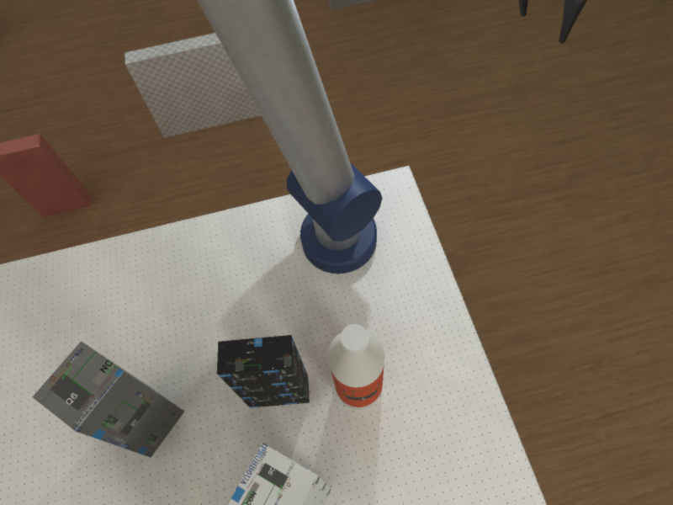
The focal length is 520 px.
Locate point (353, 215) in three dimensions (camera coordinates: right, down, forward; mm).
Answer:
(24, -51, 707)

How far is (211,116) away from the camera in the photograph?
2.124 m

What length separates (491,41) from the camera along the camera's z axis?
2.319 meters

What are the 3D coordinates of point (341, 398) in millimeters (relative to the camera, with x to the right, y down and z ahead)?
(6, 201, 713)

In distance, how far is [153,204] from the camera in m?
2.003

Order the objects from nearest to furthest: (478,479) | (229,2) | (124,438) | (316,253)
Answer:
(229,2)
(124,438)
(478,479)
(316,253)

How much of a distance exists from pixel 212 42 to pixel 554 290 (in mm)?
1468

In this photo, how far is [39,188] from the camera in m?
1.864

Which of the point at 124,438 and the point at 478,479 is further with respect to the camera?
the point at 478,479

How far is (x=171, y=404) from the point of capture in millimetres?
690

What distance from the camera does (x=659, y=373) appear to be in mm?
1579

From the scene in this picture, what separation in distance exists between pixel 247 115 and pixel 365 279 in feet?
5.053

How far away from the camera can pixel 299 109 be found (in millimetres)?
511

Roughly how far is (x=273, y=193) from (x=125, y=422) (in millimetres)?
1448

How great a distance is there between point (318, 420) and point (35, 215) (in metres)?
1.769

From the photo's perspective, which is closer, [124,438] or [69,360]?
[69,360]

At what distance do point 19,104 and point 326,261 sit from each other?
85.38 inches

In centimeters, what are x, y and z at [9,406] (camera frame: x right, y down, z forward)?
(-47.9, 22.6, 75.8)

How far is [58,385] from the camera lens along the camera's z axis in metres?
0.554

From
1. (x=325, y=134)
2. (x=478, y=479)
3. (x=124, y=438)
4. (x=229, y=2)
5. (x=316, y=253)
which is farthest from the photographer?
(x=316, y=253)

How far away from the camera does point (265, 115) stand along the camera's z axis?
0.527 meters

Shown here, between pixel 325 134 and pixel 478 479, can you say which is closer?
pixel 325 134

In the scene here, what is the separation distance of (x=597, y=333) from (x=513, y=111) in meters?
0.963
